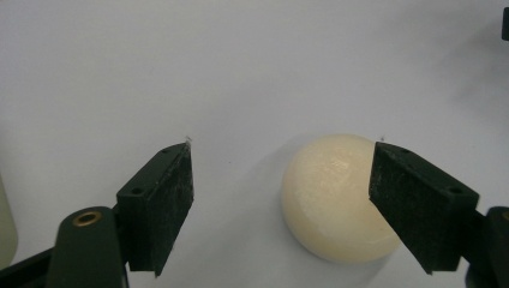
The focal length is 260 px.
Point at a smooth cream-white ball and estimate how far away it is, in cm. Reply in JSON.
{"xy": [337, 225], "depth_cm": 12.2}
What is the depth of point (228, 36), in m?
0.251
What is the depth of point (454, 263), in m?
0.069
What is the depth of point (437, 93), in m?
0.215
